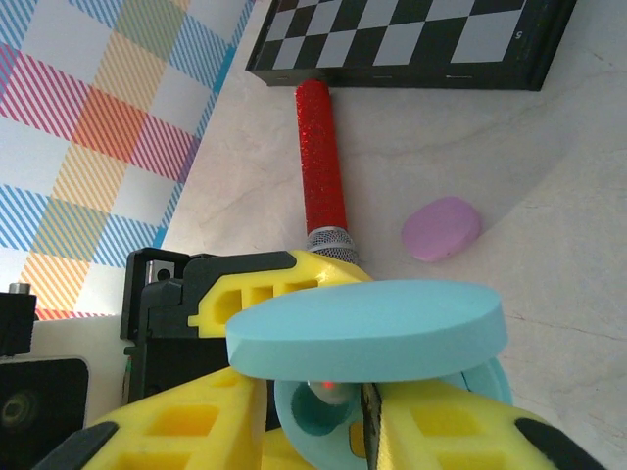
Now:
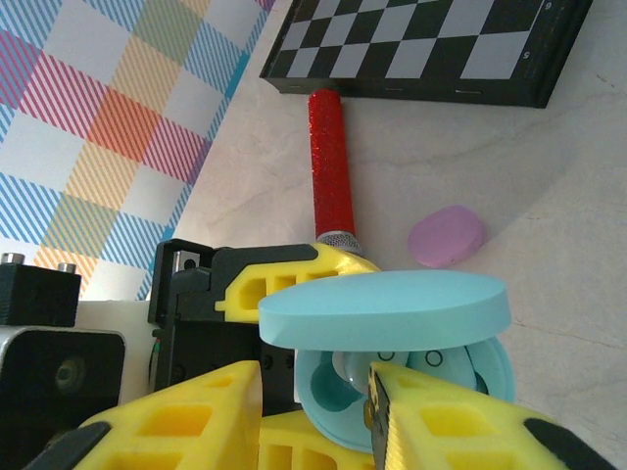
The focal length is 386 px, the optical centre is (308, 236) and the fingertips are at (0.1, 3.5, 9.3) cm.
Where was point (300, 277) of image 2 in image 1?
[277, 288]
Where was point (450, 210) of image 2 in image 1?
[444, 201]
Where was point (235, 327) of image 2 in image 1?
[212, 341]
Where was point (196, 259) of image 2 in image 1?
[170, 269]
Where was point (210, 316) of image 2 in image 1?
[183, 332]
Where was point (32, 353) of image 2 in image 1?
out of view
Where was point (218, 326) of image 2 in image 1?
[195, 341]
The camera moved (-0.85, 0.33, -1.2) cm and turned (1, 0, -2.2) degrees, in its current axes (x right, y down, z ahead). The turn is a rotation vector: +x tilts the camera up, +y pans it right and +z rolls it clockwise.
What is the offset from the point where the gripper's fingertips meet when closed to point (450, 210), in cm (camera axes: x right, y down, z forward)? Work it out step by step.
In image 1: (444, 201)
Lens distortion: small
With the camera's turn undone = (444, 201) rotated by (-1, 0, 2.2) degrees = (445, 213)
Shift in x = 445 - 450 = -5 px, too small to triangulate
Estimated depth ≈ 30.8 cm
Right of the camera = (x - centre x) * depth / focal length = (450 - 308) * 30.8 / 386 = 11.3 cm
Down from the camera = (y - centre y) * depth / focal length = (210 - 236) * 30.8 / 386 = -2.1 cm
From the fingertips = (right, down, depth) - fingertips = (11.3, -2.1, 30.8) - (0.1, 3.5, 9.3) = (11.2, -5.6, 21.5) cm
Between the fingers? no
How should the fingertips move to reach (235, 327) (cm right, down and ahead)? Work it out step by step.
In image 1: (212, 341)
Lens distortion: small
With the camera's turn undone = (212, 341) rotated by (-1, 0, 2.2) degrees = (207, 344)
Shift in x = 207 - 235 = -28 px
Pixels from centre = 207 - 308 = -101 px
Depth = (focal length * move right - pixels from centre * move ahead) / shift = (386 * (-0.85) - (-101) * (-1.2)) / (-28) = (-328.1 - 121.2) / (-28) = -449.3 / (-28) = 16.0 cm
Right of the camera = (x - centre x) * depth / focal length = (235 - 308) * 16.0 / 386 = -3.0 cm
Down from the camera = (y - centre y) * depth / focal length = (327 - 236) * 16.0 / 386 = 3.8 cm
From the fingertips = (right, down, depth) - fingertips = (-3.0, 3.8, 16.0) - (0.1, 3.5, 9.3) = (-3.1, 0.3, 6.7) cm
Between the fingers? no
